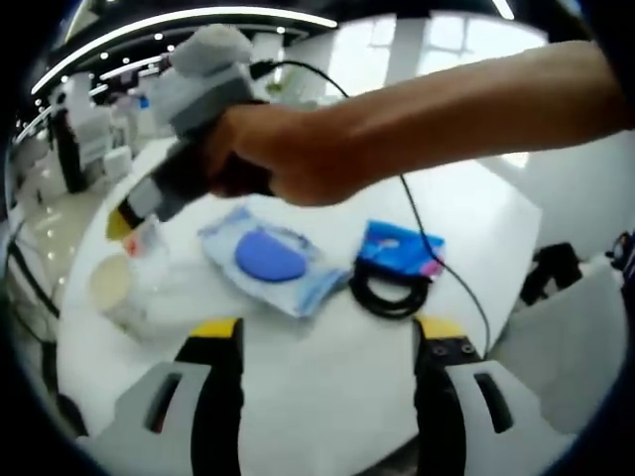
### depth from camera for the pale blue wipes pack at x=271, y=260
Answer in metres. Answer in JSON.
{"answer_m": 0.261}

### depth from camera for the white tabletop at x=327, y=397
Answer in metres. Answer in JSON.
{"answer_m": 0.153}

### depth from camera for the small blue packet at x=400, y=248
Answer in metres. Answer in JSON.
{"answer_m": 0.288}

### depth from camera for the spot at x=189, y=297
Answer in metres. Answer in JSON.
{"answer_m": 0.206}

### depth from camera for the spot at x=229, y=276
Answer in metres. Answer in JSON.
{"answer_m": 0.230}

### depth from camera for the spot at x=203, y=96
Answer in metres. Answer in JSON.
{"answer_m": 0.099}

